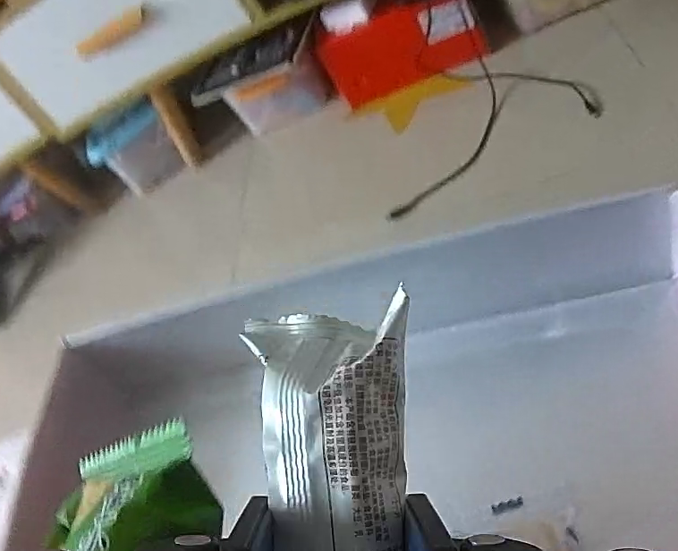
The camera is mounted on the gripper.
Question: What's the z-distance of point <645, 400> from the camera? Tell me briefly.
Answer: The camera is 19.2cm from point <645, 400>.

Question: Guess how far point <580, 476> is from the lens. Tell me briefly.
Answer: Estimated at 18.6cm.

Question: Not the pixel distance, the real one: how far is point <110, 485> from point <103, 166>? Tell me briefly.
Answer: Somewhere around 111.3cm.

